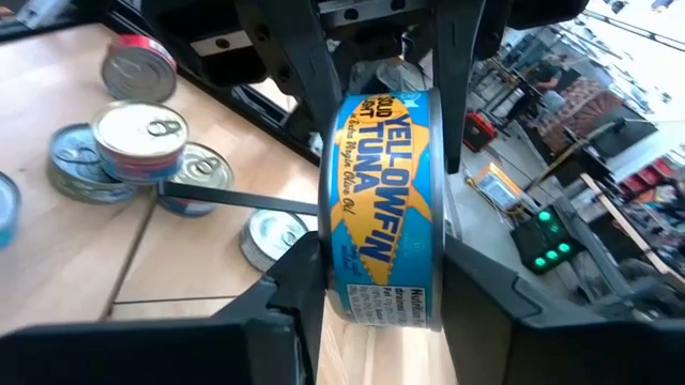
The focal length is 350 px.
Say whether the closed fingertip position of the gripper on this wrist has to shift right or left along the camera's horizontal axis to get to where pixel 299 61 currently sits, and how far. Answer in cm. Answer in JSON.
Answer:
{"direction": "left", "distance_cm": 2.7}

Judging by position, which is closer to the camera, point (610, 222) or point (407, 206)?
point (407, 206)

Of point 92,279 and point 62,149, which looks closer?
point 92,279

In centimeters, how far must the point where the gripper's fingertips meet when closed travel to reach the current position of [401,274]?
1.5

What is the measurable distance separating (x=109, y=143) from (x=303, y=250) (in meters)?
0.314

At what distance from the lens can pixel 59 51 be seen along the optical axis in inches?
17.92

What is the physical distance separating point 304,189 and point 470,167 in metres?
3.920

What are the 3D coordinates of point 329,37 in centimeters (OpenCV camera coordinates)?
(-0.6, -7.3, 16.6)

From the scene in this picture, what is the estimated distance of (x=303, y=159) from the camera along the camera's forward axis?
62.3 cm

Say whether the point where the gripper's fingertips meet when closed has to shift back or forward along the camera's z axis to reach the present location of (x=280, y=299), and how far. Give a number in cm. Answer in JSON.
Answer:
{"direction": "back", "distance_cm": 4.4}

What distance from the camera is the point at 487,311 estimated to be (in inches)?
2.69

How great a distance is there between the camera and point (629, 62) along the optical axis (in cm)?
406.4

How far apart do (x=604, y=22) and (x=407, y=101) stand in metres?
5.939

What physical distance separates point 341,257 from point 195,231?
341mm

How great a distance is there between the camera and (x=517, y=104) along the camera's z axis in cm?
486.8

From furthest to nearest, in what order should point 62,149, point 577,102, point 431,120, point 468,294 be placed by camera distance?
point 577,102 > point 62,149 > point 431,120 > point 468,294

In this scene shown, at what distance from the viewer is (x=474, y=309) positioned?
74 millimetres

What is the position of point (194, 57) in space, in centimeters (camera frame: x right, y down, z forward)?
(-7.0, -6.4, 16.5)

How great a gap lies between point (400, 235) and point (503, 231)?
12.646 feet

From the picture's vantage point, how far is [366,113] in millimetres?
105

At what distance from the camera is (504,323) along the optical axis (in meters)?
0.062

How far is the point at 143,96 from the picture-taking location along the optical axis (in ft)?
1.546

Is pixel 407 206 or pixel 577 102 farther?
pixel 577 102

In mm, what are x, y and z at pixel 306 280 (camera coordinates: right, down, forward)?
(-8, 19, 75)

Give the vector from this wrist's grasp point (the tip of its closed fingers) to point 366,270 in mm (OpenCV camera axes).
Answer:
(-4, 4, -11)

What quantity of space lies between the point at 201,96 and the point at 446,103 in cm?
53.8

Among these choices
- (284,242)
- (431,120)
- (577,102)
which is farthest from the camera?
(577,102)
